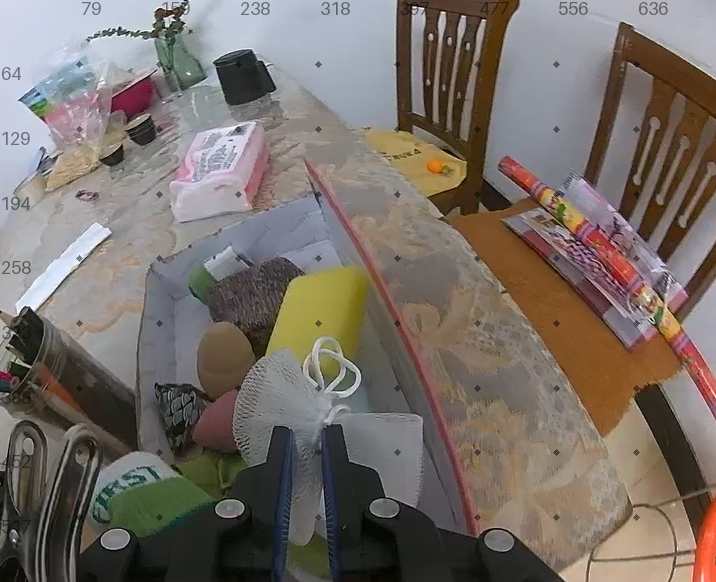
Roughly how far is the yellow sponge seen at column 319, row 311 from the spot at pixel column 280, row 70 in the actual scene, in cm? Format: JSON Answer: {"answer_cm": 83.0}
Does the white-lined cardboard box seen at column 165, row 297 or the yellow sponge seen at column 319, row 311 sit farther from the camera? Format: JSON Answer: {"answer": "white-lined cardboard box"}
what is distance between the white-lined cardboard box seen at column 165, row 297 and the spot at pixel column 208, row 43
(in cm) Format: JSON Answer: {"answer_cm": 105.9}
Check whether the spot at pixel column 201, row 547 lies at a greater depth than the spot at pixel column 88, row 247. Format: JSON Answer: {"answer": false}
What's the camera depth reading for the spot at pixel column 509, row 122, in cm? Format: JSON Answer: {"answer_cm": 104.6}
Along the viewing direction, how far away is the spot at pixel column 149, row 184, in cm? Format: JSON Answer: {"answer_cm": 50.8}
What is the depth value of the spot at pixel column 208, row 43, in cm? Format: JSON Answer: {"answer_cm": 92.4}
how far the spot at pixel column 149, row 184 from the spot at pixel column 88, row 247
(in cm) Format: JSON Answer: {"answer_cm": 14.8}
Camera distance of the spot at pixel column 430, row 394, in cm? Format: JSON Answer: {"answer_cm": 14.3}
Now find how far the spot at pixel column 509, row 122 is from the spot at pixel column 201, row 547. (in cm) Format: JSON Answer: {"answer_cm": 127.7}
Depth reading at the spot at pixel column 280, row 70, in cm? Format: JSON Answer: {"answer_cm": 80.0}
